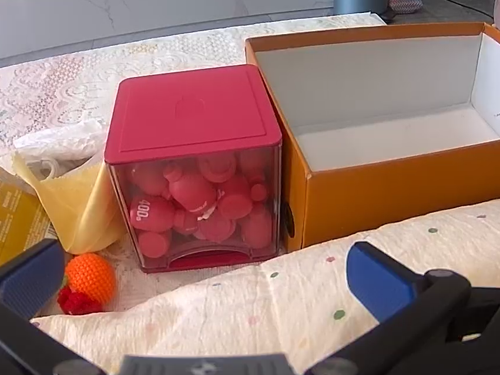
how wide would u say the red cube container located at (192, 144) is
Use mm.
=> 113
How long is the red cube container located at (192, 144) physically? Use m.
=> 0.160
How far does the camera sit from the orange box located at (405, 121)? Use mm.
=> 485
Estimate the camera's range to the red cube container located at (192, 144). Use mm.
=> 287
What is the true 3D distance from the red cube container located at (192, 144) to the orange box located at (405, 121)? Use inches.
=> 12.4
